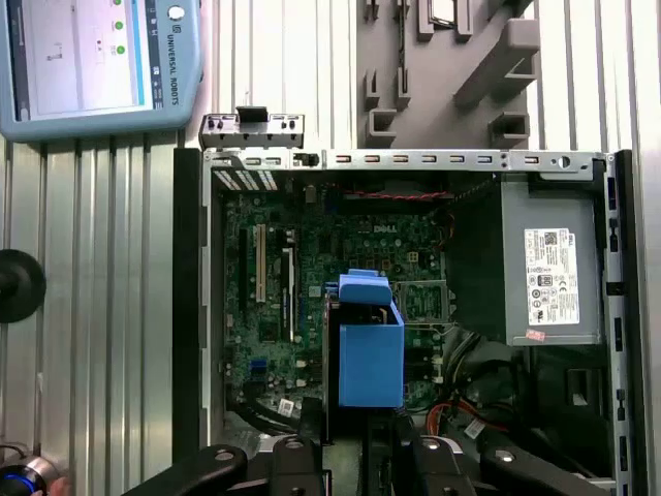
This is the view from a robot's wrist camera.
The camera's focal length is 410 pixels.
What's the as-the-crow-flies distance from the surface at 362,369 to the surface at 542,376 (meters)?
0.406 m
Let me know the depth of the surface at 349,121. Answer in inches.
19.2 in
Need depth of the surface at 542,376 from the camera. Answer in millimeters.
448 mm
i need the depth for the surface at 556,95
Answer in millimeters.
502 mm
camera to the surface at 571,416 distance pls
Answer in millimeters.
391 mm
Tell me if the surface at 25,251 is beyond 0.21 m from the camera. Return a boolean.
True
